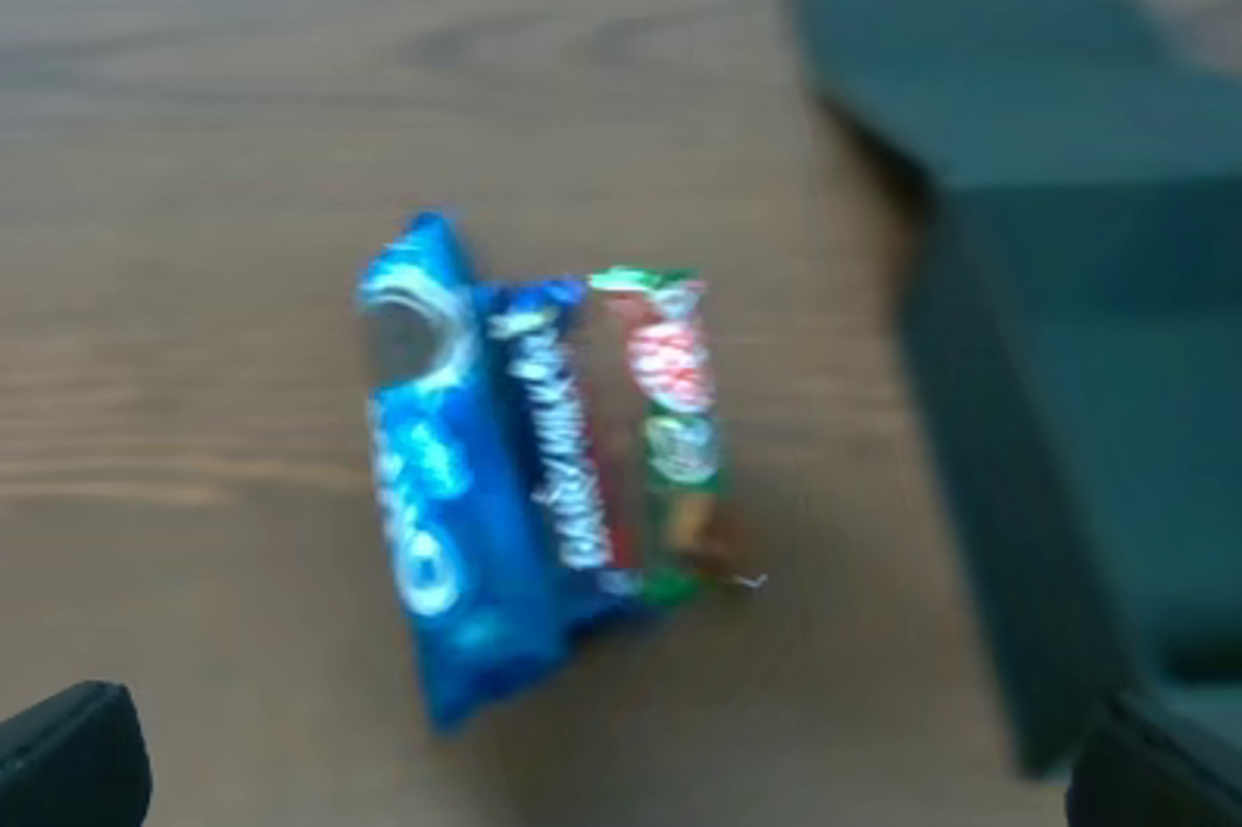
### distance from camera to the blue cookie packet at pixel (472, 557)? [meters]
It's roughly 0.30 m from the lens.

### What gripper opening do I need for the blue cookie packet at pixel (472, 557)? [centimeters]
Maybe 4 cm.

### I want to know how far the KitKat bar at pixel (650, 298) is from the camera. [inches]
I'd say 15 in.

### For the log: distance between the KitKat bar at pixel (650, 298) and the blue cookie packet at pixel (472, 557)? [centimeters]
Approximately 14 cm.

